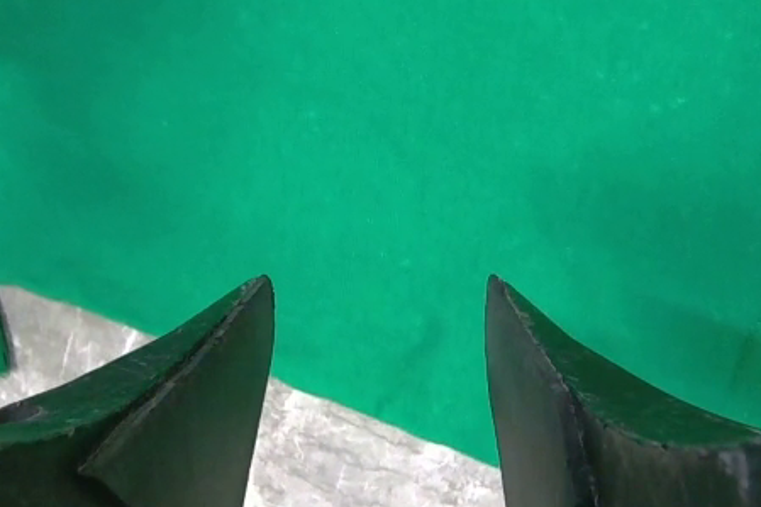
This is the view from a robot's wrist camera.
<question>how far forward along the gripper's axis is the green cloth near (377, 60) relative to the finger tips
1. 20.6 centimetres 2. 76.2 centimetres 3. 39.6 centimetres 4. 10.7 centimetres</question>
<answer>4. 10.7 centimetres</answer>
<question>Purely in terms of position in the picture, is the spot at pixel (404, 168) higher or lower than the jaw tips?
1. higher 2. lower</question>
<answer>1. higher</answer>
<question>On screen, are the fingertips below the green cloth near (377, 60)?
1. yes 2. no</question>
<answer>1. yes</answer>
